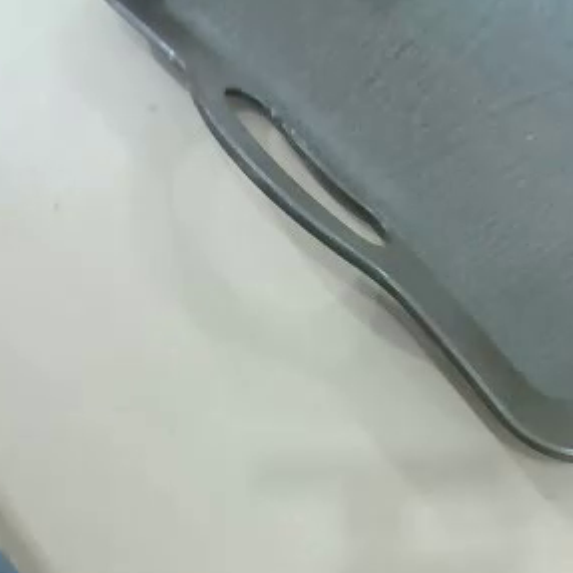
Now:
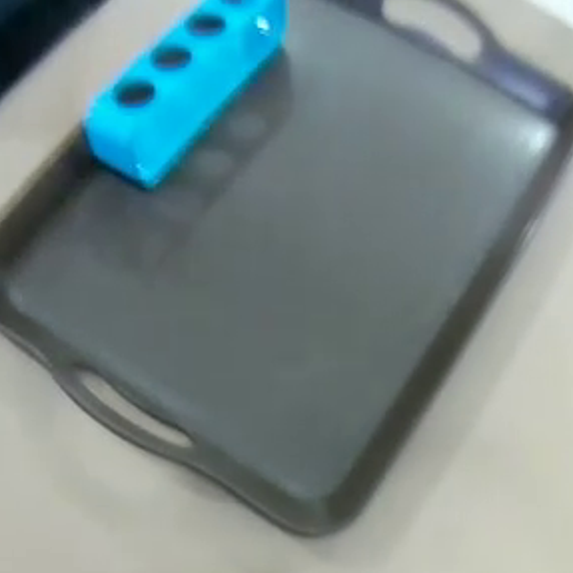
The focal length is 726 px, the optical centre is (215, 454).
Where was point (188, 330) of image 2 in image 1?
[423, 83]
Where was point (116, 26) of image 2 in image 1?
out of view
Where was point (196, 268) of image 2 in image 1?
[452, 8]
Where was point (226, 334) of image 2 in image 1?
[480, 104]
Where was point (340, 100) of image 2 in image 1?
out of view
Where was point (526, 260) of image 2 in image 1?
out of view
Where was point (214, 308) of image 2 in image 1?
[469, 64]
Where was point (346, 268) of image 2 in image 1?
out of view
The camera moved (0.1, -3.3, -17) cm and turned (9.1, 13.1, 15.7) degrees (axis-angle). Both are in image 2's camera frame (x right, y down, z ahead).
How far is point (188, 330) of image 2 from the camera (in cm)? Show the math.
Match in image 1: (423, 83)
Lens distortion: too large to triangulate
Depth: about 44.3 cm
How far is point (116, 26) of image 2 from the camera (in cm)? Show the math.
Match in image 1: out of view, so can't triangulate
Depth: about 50.6 cm
